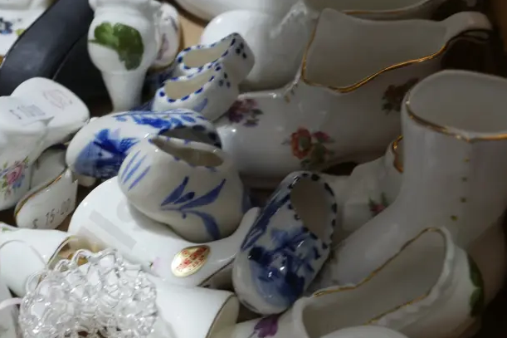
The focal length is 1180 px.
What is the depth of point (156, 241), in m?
0.528
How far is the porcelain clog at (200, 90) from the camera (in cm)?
61.3
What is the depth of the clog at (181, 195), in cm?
47.0
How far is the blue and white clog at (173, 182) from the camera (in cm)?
47.0
